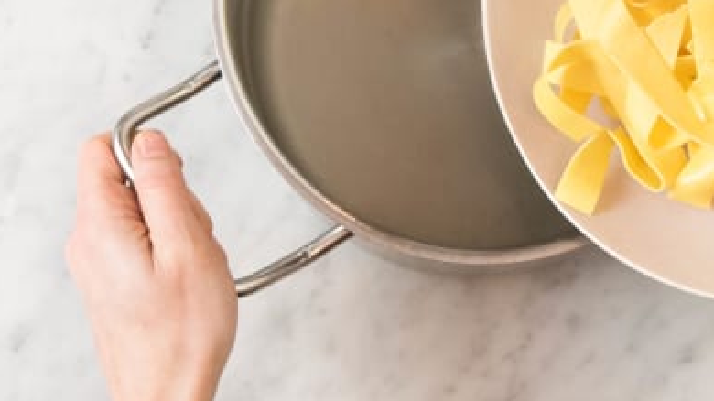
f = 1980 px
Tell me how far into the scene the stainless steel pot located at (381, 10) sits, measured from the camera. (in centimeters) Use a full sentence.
The stainless steel pot located at (381, 10) is at a depth of 100.0 centimeters.
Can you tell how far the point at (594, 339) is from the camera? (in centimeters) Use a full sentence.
The distance between the lens and the point at (594, 339) is 98.0 centimeters.
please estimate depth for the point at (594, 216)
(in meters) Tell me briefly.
The point at (594, 216) is at a depth of 0.855 meters.
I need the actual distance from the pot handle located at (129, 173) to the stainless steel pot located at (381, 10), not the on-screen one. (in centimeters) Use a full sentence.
In the real scene, the pot handle located at (129, 173) and the stainless steel pot located at (381, 10) are separated by 18.6 centimeters, point to point.
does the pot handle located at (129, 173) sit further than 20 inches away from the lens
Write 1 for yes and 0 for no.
1
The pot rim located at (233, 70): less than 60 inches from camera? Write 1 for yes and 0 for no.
1
